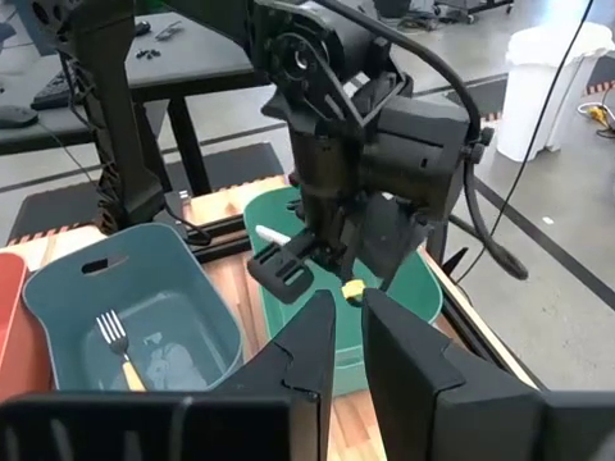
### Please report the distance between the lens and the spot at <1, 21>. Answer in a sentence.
The photo places the spot at <1, 21> at a depth of 356.5 cm.

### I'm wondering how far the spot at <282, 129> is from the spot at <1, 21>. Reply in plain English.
Straight-line distance, the spot at <1, 21> to the spot at <282, 129>: 284.2 cm.

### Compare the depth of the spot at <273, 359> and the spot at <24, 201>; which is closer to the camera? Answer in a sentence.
Weighing the spot at <273, 359> against the spot at <24, 201> for camera distance, the nearer is the spot at <273, 359>.

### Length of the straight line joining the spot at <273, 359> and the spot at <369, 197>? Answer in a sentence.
The spot at <273, 359> and the spot at <369, 197> are 27.5 cm apart.

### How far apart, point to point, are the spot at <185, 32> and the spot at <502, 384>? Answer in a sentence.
Going straight from the spot at <185, 32> to the spot at <502, 384> covers 125.8 cm.

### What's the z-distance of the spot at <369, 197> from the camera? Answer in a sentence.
Measured from the camera, the spot at <369, 197> is 33.3 cm away.

